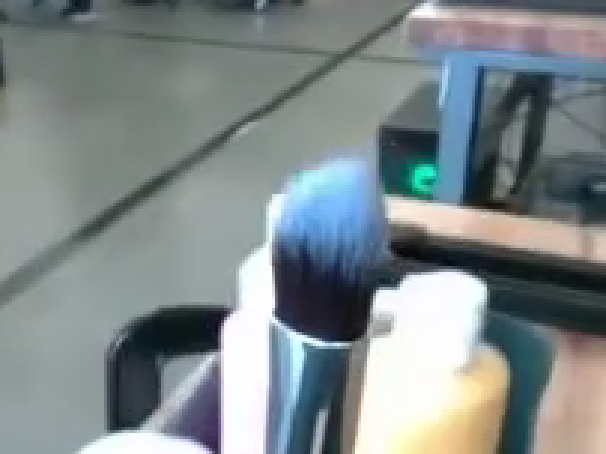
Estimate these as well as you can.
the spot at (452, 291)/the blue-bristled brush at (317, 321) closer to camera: blue-bristled brush at (317, 321)
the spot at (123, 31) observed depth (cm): 540.3
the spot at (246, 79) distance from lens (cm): 472.4
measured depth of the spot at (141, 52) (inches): 199.7
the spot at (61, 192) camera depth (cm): 327.8
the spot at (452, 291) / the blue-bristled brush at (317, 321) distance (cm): 24.4
